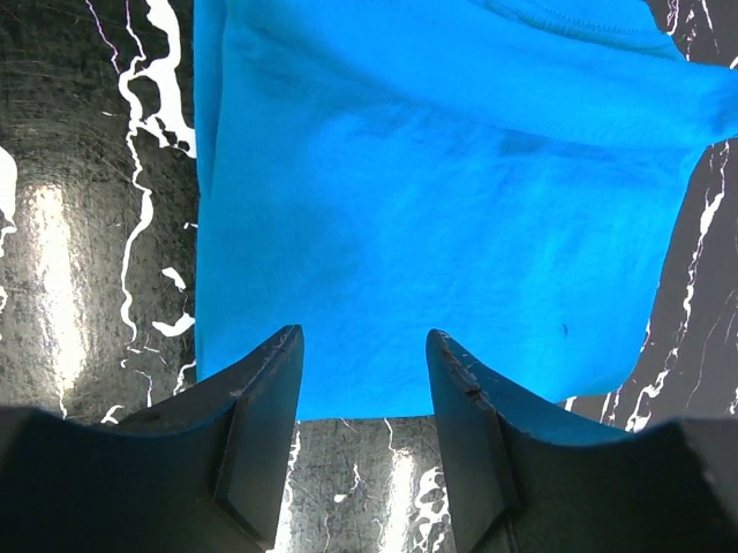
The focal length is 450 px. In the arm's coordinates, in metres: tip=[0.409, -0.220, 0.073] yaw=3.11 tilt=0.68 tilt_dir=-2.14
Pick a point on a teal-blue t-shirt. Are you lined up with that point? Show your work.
Teal-blue t-shirt: pixel (462, 167)
Where the gripper would land, going straight down: (335, 308)
Error right in the image ≈ 0.053 m
Error up in the image ≈ 0.054 m
Image right, in the arm's axes = (cos(yaw), sin(yaw)) = (cos(3.11), sin(3.11)) = (-1.000, 0.032)
Image up, in the arm's axes = (-sin(yaw), cos(yaw)) = (-0.032, -1.000)
Move = error right × image right + error up × image up = 0.053 × (-1.000, 0.032) + 0.054 × (-0.032, -1.000) = (-0.055, -0.052) m
Goal = tip + move = (0.409, -0.220) + (-0.055, -0.052) = (0.354, -0.272) m
Length of the move = √((-0.055)² + (-0.052)²) = 0.076 m
Lined up (within 0.02 m)? 0.076 ≥ 0.02, so no
